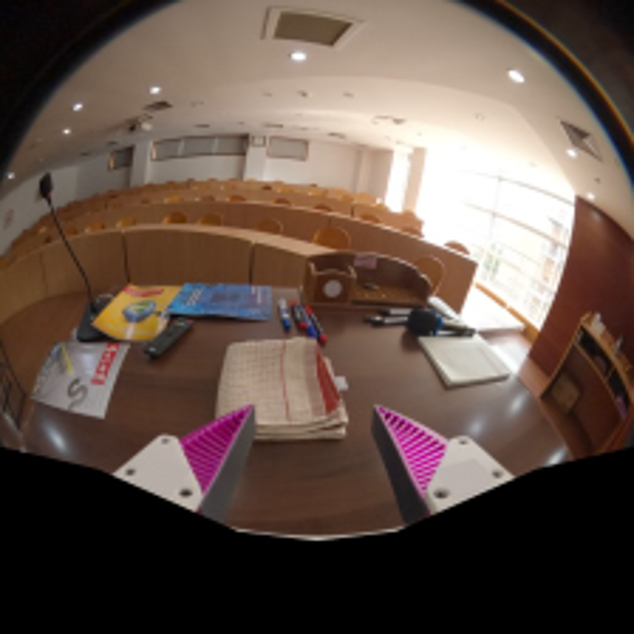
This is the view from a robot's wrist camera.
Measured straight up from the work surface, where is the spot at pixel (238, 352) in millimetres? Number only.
43
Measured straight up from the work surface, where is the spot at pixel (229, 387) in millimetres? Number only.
27
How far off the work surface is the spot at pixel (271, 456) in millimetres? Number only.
0
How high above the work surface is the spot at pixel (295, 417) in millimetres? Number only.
22
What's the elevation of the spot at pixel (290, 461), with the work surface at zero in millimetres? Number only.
0
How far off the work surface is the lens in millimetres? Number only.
328
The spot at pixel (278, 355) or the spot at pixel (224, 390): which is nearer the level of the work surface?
spot at pixel (224, 390)
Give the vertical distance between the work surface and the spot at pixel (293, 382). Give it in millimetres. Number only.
29
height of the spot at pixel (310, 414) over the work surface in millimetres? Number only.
22
